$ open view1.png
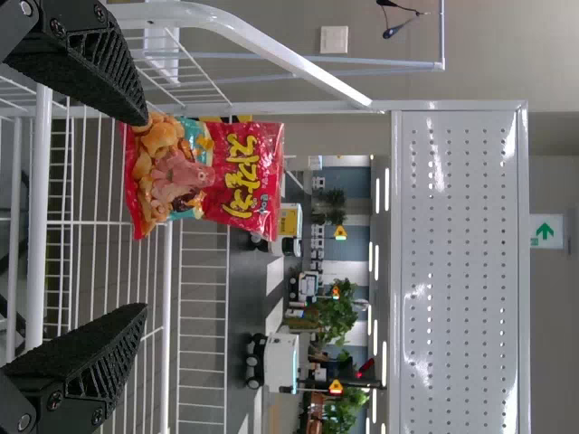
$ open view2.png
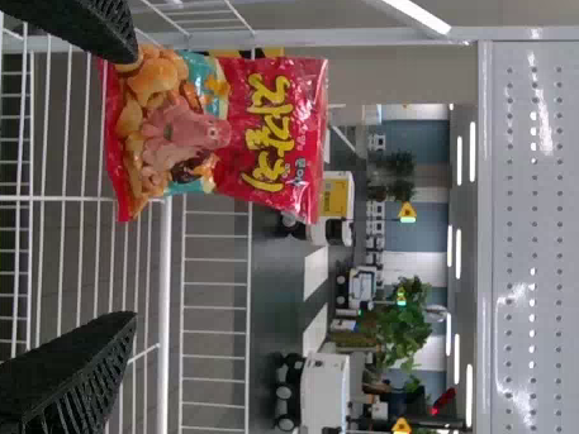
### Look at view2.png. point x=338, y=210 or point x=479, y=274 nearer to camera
I'd say point x=479, y=274.

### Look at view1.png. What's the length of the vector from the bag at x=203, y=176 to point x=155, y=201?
About 2.6 in, straight-line.

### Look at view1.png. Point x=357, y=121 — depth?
About 61.2 in from the camera.

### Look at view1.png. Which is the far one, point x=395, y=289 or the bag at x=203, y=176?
Point x=395, y=289 sits farther back.

